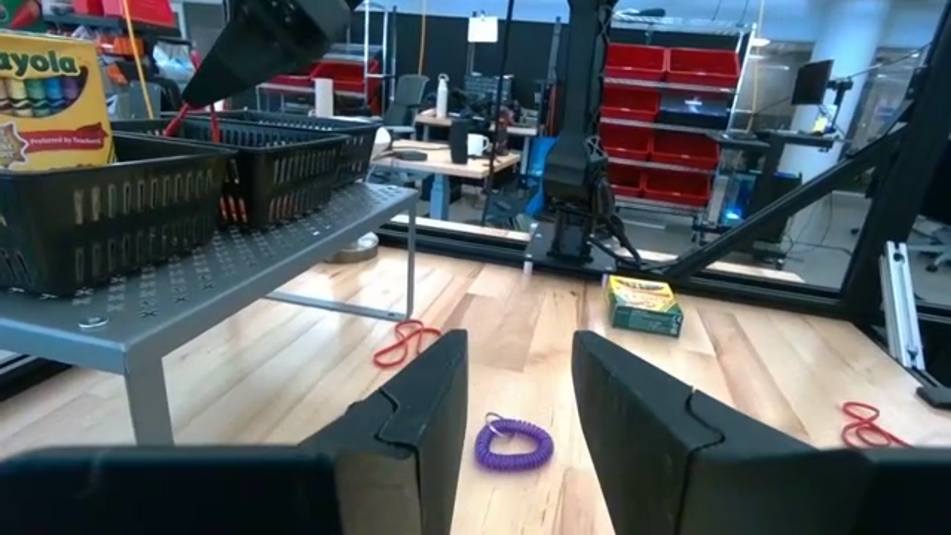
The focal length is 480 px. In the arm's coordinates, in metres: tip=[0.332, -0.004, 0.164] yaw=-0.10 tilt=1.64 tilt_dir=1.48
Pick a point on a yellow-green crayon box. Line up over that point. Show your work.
Yellow-green crayon box: pixel (54, 118)
Where the gripper would land: below the picture
Error right in the picture ≈ -0.217 m
Error up in the picture ≈ 0.138 m
Picture right, in the arm's axes = (cos(yaw), sin(yaw)) = (cos(-0.10), sin(-0.10)) = (0.995, -0.100)
Picture up, in the arm's axes = (-sin(yaw), cos(yaw)) = (0.100, 0.995)
Move = error right · picture right + error up · picture up = -0.217 · (0.995, -0.100) + 0.138 · (0.100, 0.995) = (-0.202, 0.159) m
New position = tip + move = (0.332, -0.004) + (-0.202, 0.159) = (0.130, 0.155) m
Distance to move = √((-0.202)² + 0.159²) = 0.257 m
Lined up before moving (within 0.02 m)? 0.257 ≥ 0.02, so no
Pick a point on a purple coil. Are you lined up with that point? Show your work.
Purple coil: pixel (497, 461)
Where the gripper would land: below the picture
Error right in the picture ≈ 0.015 m
Error up in the picture ≈ 0.168 m
Picture right, in the arm's axes = (cos(yaw), sin(yaw)) = (cos(-0.10), sin(-0.10)) = (0.995, -0.100)
Picture up, in the arm's axes = (-sin(yaw), cos(yaw)) = (0.100, 0.995)
Move = error right · picture right + error up · picture up = 0.015 · (0.995, -0.100) + 0.168 · (0.100, 0.995) = (0.032, 0.166) m
New position = tip + move = (0.332, -0.004) + (0.032, 0.166) = (0.364, 0.162) m
Distance to move = √(0.032² + 0.166²) = 0.169 m
Lined up (within 0.02 m)? 0.169 ≥ 0.02, so no
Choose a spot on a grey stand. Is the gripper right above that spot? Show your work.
Grey stand: pixel (110, 329)
Where the gripper would land: below the picture
Error right in the picture ≈ -0.144 m
Error up in the picture ≈ 0.063 m
Picture right, in the arm's axes = (cos(yaw), sin(yaw)) = (cos(-0.10), sin(-0.10)) = (0.995, -0.100)
Picture up, in the arm's axes = (-sin(yaw), cos(yaw)) = (0.100, 0.995)
Move = error right · picture right + error up · picture up = -0.144 · (0.995, -0.100) + 0.063 · (0.100, 0.995) = (-0.137, 0.077) m
New position = tip + move = (0.332, -0.004) + (-0.137, 0.077) = (0.195, 0.073) m
Distance to move = √((-0.137)² + 0.077²) = 0.157 m
Lined up (within 0.02 m)? 0.157 ≥ 0.02, so no
